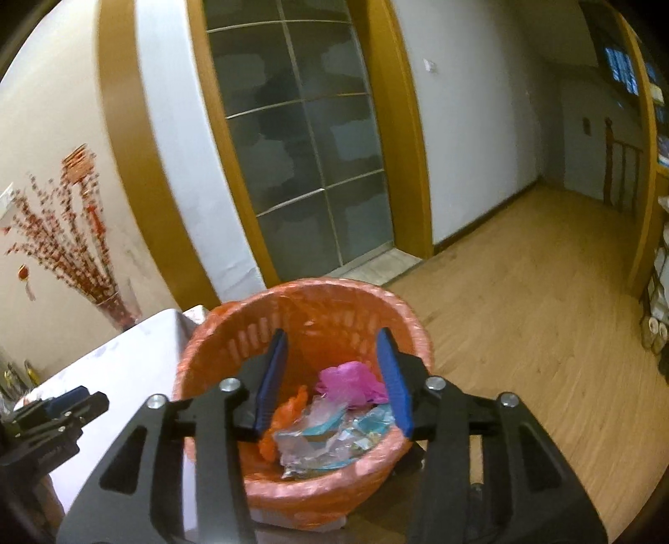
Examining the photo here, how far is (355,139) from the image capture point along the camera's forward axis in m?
1.33

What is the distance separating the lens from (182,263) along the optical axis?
824 millimetres

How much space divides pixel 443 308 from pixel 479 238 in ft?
2.80

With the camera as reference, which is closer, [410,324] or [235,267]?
[410,324]

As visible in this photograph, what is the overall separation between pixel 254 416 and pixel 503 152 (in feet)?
8.33

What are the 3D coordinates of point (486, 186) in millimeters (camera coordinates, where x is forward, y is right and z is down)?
(1717, 1235, -698)

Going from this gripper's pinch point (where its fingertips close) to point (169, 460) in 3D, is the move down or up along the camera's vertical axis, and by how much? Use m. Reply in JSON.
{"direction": "down", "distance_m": 0.017}

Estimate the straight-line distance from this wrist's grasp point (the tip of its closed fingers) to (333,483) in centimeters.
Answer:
10.5

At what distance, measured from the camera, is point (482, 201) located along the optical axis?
1.75 meters

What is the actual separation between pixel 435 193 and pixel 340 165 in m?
0.59

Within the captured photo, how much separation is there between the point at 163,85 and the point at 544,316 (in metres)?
1.88

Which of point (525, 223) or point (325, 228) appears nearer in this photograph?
point (325, 228)

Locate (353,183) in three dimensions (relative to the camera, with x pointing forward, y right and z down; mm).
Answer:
(1439, 121, -522)

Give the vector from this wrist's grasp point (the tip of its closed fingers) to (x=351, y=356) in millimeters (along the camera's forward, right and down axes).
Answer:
(254, 29, 92)

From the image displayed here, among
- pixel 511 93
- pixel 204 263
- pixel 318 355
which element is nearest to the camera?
pixel 318 355

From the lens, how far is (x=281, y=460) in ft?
0.94

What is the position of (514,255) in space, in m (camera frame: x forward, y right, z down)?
(1.411, 1.223, -0.119)

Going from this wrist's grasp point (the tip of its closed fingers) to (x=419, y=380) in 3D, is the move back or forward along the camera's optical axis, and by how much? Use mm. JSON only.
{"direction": "back", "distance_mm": 49}

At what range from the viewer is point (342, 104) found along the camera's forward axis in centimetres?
120.9

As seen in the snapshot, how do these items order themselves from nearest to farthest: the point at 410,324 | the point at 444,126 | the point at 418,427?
the point at 418,427
the point at 410,324
the point at 444,126

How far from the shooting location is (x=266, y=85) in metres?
0.97

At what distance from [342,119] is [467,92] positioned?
0.97m

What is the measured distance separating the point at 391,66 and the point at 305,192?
0.86m

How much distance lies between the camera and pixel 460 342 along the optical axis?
3.274 feet

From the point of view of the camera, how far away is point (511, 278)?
124.0 cm

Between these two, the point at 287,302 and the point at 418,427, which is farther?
the point at 287,302

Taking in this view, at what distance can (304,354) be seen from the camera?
38.9 cm
